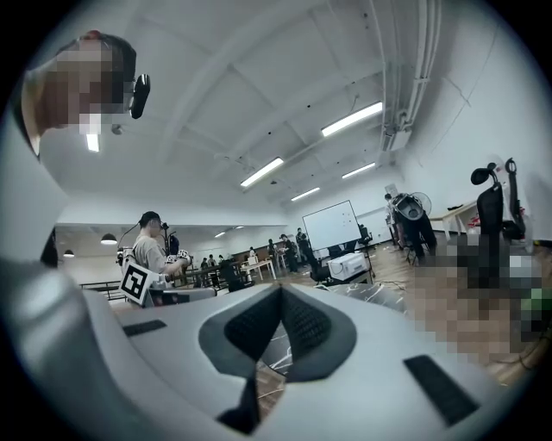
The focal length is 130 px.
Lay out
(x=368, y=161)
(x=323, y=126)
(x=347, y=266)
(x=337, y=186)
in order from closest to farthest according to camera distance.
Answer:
1. (x=347, y=266)
2. (x=323, y=126)
3. (x=368, y=161)
4. (x=337, y=186)

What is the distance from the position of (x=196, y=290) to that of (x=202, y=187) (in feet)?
13.23

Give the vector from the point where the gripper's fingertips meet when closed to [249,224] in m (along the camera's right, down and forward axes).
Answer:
(-1.037, 0.144, 4.335)

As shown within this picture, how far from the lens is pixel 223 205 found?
387.2 centimetres

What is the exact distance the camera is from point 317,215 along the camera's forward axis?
3.12 m

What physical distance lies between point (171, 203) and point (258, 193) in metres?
3.33

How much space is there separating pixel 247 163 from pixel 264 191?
191.5cm

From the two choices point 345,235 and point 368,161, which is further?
point 368,161

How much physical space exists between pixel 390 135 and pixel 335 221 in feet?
9.09

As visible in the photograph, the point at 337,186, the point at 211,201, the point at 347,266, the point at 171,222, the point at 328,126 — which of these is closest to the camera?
the point at 347,266

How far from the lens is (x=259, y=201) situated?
521.8 cm

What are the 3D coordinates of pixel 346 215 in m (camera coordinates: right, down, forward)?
(1.521, -0.068, 2.782)

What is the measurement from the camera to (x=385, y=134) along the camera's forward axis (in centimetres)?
249.7

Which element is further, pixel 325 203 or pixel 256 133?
pixel 325 203

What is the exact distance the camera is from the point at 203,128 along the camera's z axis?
7.367 ft

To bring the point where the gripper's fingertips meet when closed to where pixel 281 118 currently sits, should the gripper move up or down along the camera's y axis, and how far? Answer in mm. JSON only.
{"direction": "up", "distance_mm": 2194}

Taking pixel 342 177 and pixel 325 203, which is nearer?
pixel 342 177

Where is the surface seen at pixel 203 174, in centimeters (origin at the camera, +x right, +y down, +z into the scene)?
(-233.6, -135.5, 351.9)

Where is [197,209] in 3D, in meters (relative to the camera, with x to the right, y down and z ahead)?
(-2.193, -0.242, 3.146)

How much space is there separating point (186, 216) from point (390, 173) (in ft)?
23.68

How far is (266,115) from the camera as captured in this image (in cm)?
238.7

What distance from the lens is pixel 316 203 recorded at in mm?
5715

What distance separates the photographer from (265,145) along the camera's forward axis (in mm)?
3146

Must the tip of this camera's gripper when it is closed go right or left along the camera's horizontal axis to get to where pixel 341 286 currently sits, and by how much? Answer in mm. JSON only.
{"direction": "right", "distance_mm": 492}

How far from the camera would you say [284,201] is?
598.0cm

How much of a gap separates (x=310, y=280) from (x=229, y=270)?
87.84 inches

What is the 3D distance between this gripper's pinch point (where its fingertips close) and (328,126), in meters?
2.67
